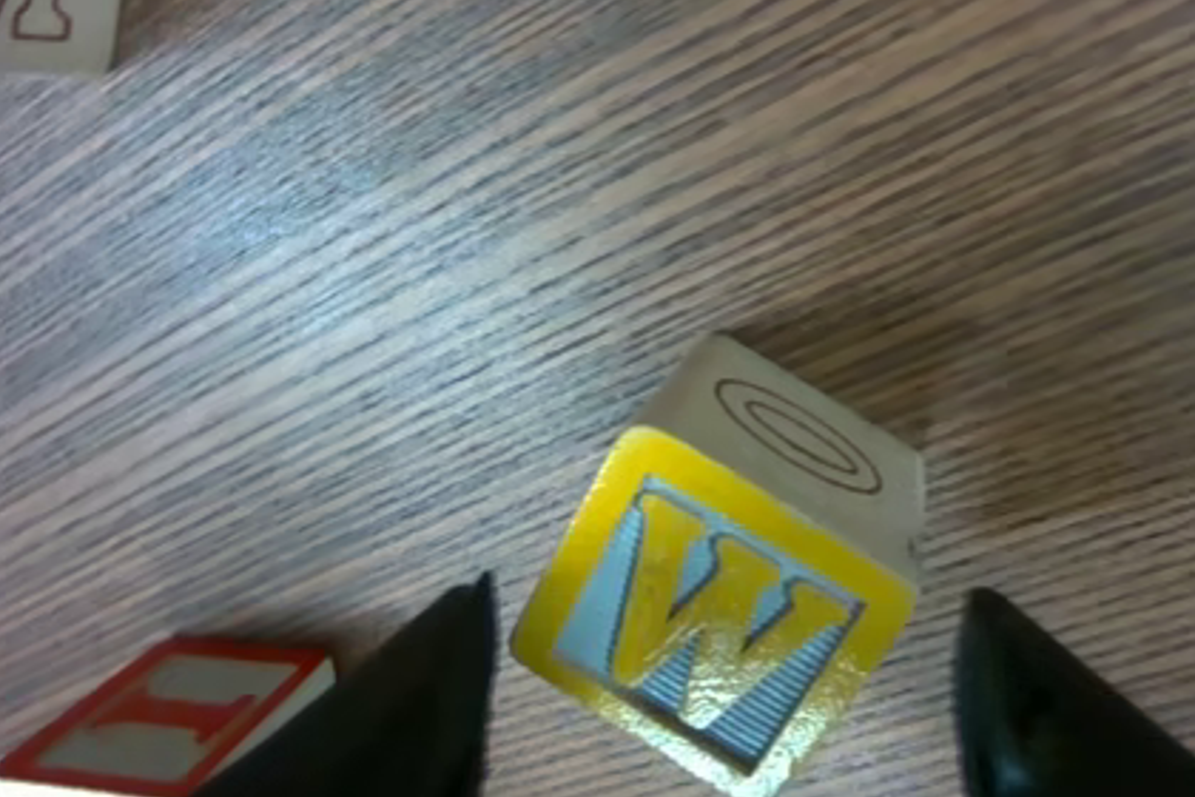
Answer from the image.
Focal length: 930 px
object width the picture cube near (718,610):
0.030 m.
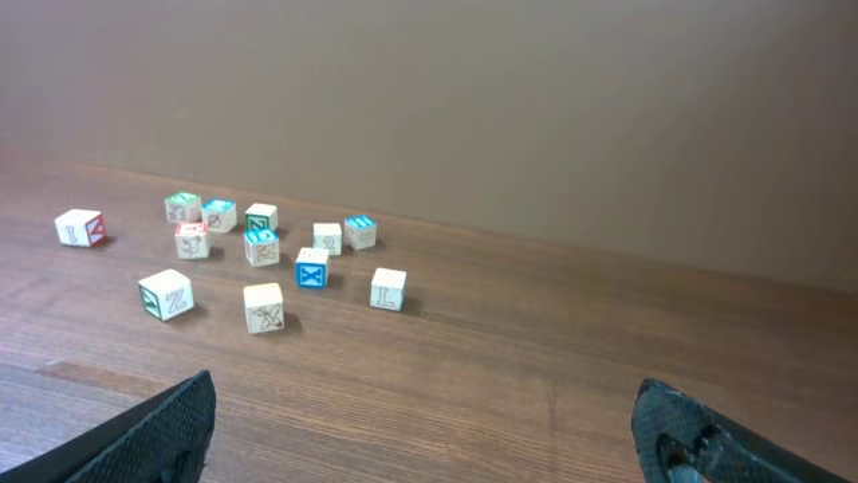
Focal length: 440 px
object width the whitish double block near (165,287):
0.044 m.
